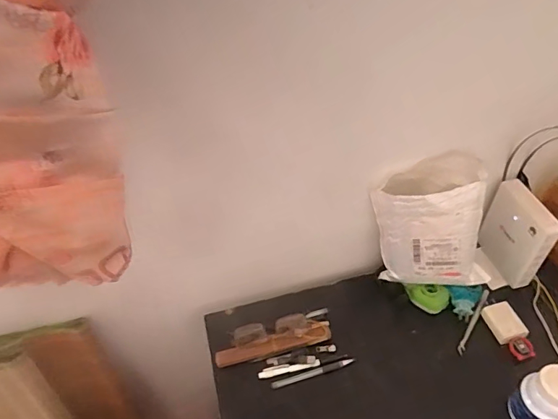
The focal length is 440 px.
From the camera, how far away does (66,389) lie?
2.732 feet

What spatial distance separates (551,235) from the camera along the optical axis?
2.186 feet

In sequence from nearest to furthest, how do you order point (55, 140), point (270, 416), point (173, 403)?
1. point (55, 140)
2. point (270, 416)
3. point (173, 403)

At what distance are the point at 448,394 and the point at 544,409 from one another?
0.129 m

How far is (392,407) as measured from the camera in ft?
2.145

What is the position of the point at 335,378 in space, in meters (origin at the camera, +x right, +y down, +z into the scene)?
(0.089, 0.266, 0.685)

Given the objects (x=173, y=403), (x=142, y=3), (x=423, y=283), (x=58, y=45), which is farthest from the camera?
(x=173, y=403)

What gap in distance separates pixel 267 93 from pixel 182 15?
18.2cm

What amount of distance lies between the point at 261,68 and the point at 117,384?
0.660 metres

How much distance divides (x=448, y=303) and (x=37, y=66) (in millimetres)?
689

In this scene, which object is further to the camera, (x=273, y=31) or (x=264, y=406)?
(x=264, y=406)

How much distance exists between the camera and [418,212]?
67.1cm

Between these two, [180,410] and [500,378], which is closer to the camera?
[500,378]

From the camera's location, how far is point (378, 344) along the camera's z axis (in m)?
0.724

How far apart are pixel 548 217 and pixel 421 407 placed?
35.6 cm

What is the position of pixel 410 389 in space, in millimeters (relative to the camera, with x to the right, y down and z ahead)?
(202, 277, 672)

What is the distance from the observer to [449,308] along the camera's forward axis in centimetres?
74.5

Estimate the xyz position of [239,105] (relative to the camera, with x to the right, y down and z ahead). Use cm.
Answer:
(-5.4, -14.3, 59.6)

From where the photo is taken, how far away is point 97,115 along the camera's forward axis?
1.204ft

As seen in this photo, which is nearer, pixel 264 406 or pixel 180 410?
pixel 264 406

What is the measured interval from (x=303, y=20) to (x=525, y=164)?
0.472 metres

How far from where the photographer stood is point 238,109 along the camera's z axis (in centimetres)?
60.2

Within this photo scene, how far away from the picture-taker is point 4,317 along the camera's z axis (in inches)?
27.57
